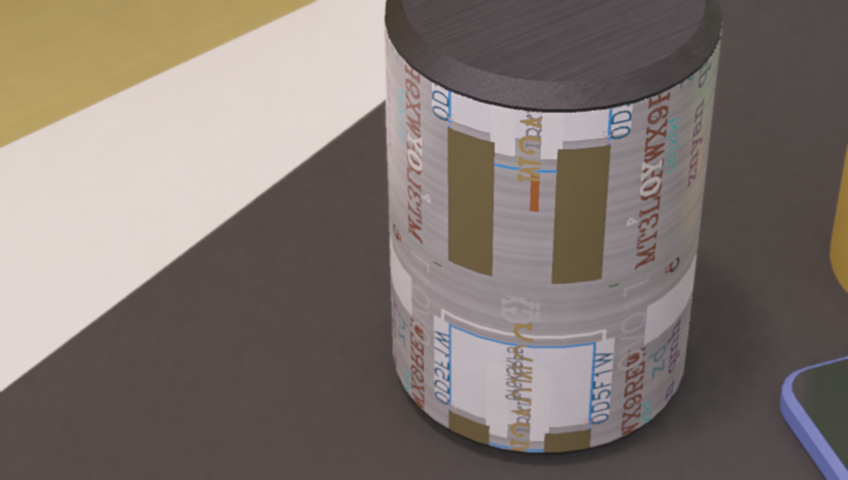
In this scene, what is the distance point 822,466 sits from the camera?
17.25 inches

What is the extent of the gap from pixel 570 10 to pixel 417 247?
6.5 centimetres

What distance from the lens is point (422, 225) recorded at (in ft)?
1.355

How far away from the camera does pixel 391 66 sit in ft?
1.312

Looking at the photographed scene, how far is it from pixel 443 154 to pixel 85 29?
186 mm

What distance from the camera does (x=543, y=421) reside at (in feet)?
1.422

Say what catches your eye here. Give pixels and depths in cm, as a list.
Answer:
- can (545, 210): 39.2 cm

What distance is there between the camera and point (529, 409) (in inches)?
16.97

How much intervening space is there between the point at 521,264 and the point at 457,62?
49mm

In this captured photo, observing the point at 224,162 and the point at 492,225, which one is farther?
the point at 224,162

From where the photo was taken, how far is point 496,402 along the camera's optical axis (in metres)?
0.432

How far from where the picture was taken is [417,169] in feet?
1.327

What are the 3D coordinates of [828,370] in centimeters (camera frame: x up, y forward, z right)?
(-3.2, 45.6, 10.0)

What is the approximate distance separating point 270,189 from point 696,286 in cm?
12.5

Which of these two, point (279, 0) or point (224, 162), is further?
point (279, 0)

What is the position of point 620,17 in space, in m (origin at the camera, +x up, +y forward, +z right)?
(0.048, 0.394, 0.042)

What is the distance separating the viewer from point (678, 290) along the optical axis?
0.428m

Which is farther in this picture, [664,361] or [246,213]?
[246,213]
